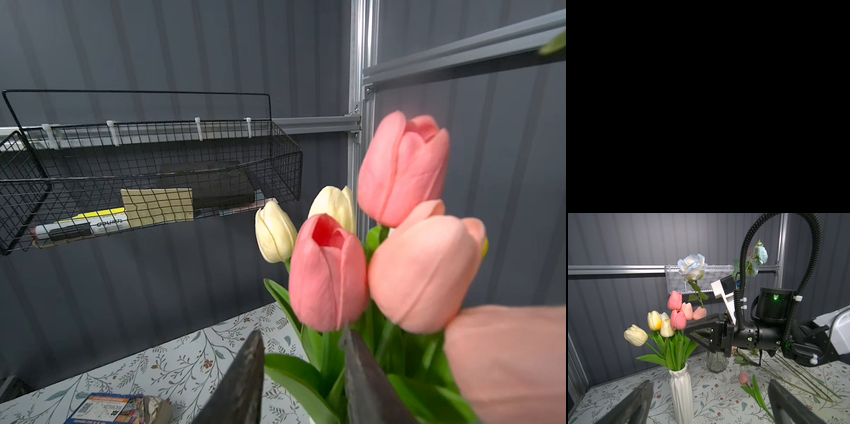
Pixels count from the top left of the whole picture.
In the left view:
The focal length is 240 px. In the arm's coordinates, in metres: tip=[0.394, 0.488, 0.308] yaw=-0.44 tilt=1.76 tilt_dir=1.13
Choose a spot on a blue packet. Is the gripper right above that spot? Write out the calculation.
Blue packet: pixel (106, 406)
Where the gripper would land: (308, 343)
Error right in the image ~ -0.284 m
Error up in the image ~ 0.166 m (measured in the arm's xy plane; from this camera angle, the point appears below the landing spot)
Image right, in the arm's axes = (cos(yaw), sin(yaw)) = (cos(-0.44), sin(-0.44)) = (0.905, -0.426)
Image up, in the arm's axes = (-sin(yaw), cos(yaw)) = (0.426, 0.905)
Move = error right * image right + error up * image up = -0.284 * (0.905, -0.426) + 0.166 * (0.426, 0.905) = (-0.186, 0.271) m
Target = tip + move = (0.394, 0.488) + (-0.186, 0.271) = (0.208, 0.759) m
Length of the move = sqrt((-0.186)**2 + 0.271**2) = 0.329 m
Lined up (within 0.02 m)? 0.329 >= 0.02, so no
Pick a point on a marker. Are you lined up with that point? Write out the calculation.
Marker: pixel (87, 223)
Where the gripper would land: (308, 343)
Error right in the image ~ -0.272 m
Error up in the image ~ 0.196 m
Image right, in the arm's axes = (cos(yaw), sin(yaw)) = (cos(-0.44), sin(-0.44)) = (0.905, -0.426)
Image up, in the arm's axes = (-sin(yaw), cos(yaw)) = (0.426, 0.905)
Move = error right * image right + error up * image up = -0.272 * (0.905, -0.426) + 0.196 * (0.426, 0.905) = (-0.163, 0.293) m
Target = tip + move = (0.394, 0.488) + (-0.163, 0.293) = (0.231, 0.781) m
Length of the move = sqrt((-0.163)**2 + 0.293**2) = 0.335 m
Lined up (within 0.02 m)? 0.335 >= 0.02, so no
